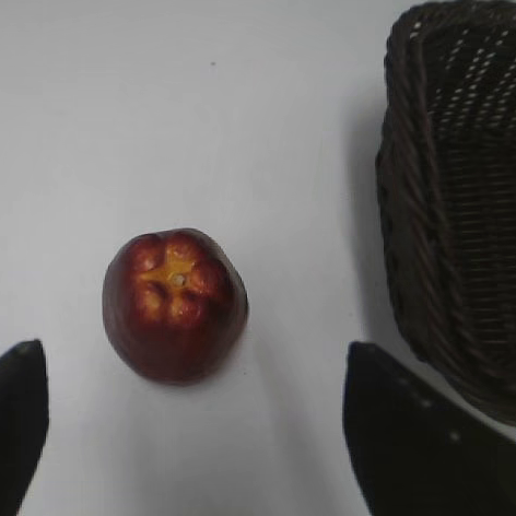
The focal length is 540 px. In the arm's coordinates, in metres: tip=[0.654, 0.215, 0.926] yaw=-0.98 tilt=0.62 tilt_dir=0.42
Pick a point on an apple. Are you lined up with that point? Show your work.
Apple: at (174, 307)
Going straight down, the gripper lands at: (147, 371)
Offset right in the image ≈ 0.006 m
Offset up in the image ≈ 0.027 m
Image right, in the arm's axes = (cos(yaw), sin(yaw)) = (cos(-0.98), sin(-0.98)) = (0.557, -0.830)
Image up, in the arm's axes = (-sin(yaw), cos(yaw)) = (0.830, 0.557)
Move = offset right · image right + offset up · image up = 0.006 · (0.557, -0.830) + 0.027 · (0.830, 0.557) = (0.026, 0.010) m
Target = tip + move = (0.654, 0.215) + (0.026, 0.010) = (0.680, 0.225) m
Length of the move = √(0.026² + 0.010²) = 0.028 m
Lined up (within 0.02 m)? 0.028 ≥ 0.02, so no
